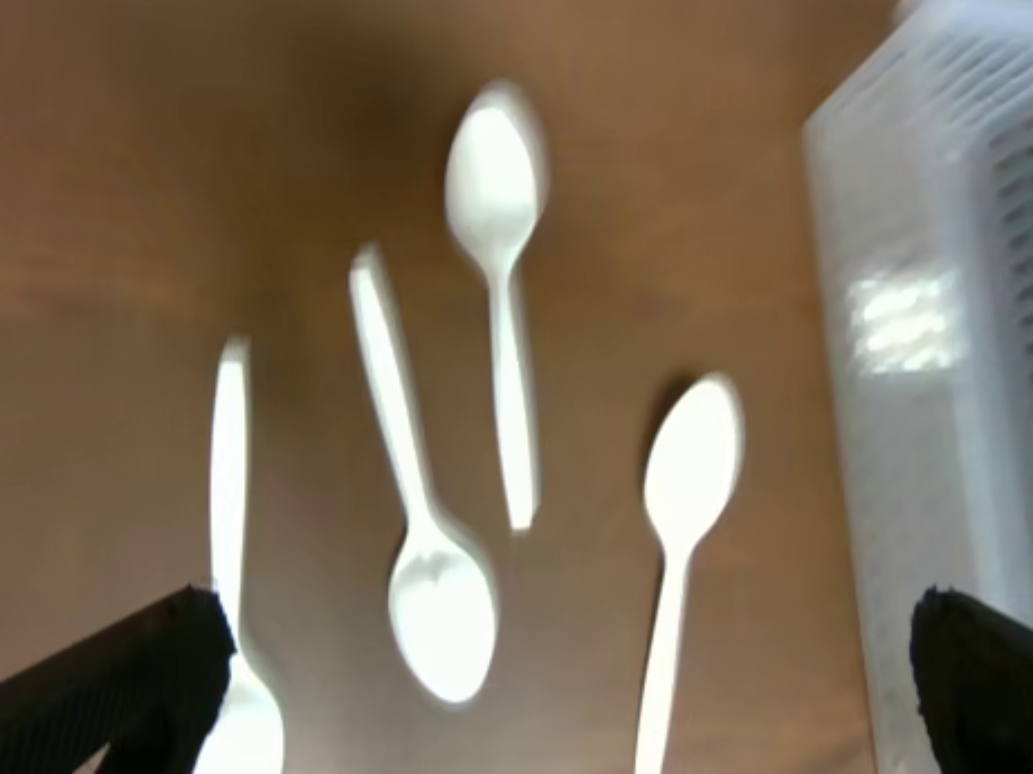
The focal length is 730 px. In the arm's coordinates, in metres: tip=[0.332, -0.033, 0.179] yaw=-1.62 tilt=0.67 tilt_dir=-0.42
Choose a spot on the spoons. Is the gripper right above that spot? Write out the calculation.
Spoons: pixel (439, 613)
Going straight down, the gripper lands at: (417, 538)
Gap right in the image ~ 0.009 m
Gap up in the image ~ -0.028 m
Image right, in the arm's axes = (cos(yaw), sin(yaw)) = (cos(-1.62), sin(-1.62)) = (-0.049, -0.999)
Image up, in the arm's axes = (-sin(yaw), cos(yaw)) = (0.999, -0.049)
Move = gap right * image right + gap up * image up = 0.009 * (-0.049, -0.999) + (-0.028) * (0.999, -0.049) = (-0.028, -0.008) m
Goal = tip + move = (0.332, -0.033) + (-0.028, -0.008) = (0.304, -0.041) m
Length of the move = sqrt((-0.028)**2 + (-0.008)**2) = 0.029 m
Lined up (within 0.02 m)? 0.029 >= 0.02, so no
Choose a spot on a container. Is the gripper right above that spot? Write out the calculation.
Container: pixel (1007, 303)
Going straight down, the gripper lands at: (417, 538)
Gap right in the image ~ 0.287 m
Gap up in the image ~ 0.114 m
Image right, in the arm's axes = (cos(yaw), sin(yaw)) = (cos(-1.62), sin(-1.62)) = (-0.049, -0.999)
Image up, in the arm's axes = (-sin(yaw), cos(yaw)) = (0.999, -0.049)
Move = gap right * image right + gap up * image up = 0.287 * (-0.049, -0.999) + 0.114 * (0.999, -0.049) = (0.100, -0.292) m
Goal = tip + move = (0.332, -0.033) + (0.100, -0.292) = (0.432, -0.325) m
Length of the move = sqrt(0.100**2 + (-0.292)**2) = 0.309 m
Lined up (within 0.02 m)? 0.309 >= 0.02, so no
